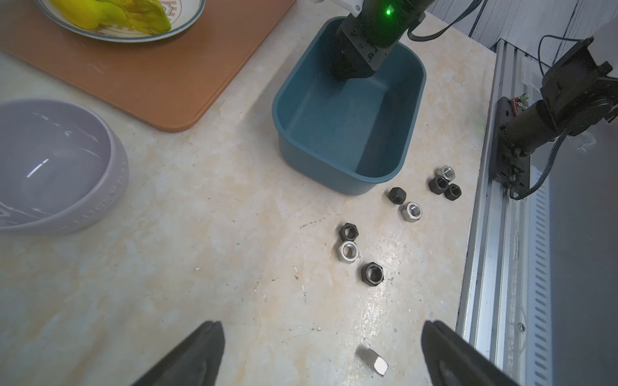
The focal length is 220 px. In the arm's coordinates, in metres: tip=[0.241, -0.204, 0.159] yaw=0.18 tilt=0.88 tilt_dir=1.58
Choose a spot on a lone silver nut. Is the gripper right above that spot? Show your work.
Lone silver nut: pixel (374, 361)
Where the gripper would land: (288, 312)
Offset right in the picture ≈ 0.092 m
Offset up in the picture ≈ -0.044 m
Picture right, in the arm's axes = (cos(yaw), sin(yaw)) = (cos(0.18), sin(0.18)) = (0.984, 0.179)
Picture up, in the arm's axes = (-sin(yaw), cos(yaw)) = (-0.179, 0.984)
Move = offset right × picture right + offset up × picture up = 0.092 × (0.984, 0.179) + (-0.044) × (-0.179, 0.984) = (0.098, -0.027) m
Target = tip + move = (0.241, -0.204) + (0.098, -0.027) = (0.339, -0.231) m
Distance to move = √(0.098² + (-0.027)²) = 0.102 m
Lined up (within 0.02 m)? 0.102 ≥ 0.02, so no
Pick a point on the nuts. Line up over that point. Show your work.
Nuts: pixel (348, 251)
Where the gripper would land: (288, 312)
Offset right in the picture ≈ 0.070 m
Offset up in the picture ≈ 0.063 m
Picture right, in the arm's axes = (cos(yaw), sin(yaw)) = (cos(0.18), sin(0.18)) = (0.984, 0.179)
Picture up, in the arm's axes = (-sin(yaw), cos(yaw)) = (-0.179, 0.984)
Move = offset right × picture right + offset up × picture up = 0.070 × (0.984, 0.179) + 0.063 × (-0.179, 0.984) = (0.058, 0.075) m
Target = tip + move = (0.241, -0.204) + (0.058, 0.075) = (0.299, -0.129) m
Distance to move = √(0.058² + 0.075²) = 0.095 m
Lined up already (within 0.02 m)? 0.095 ≥ 0.02, so no
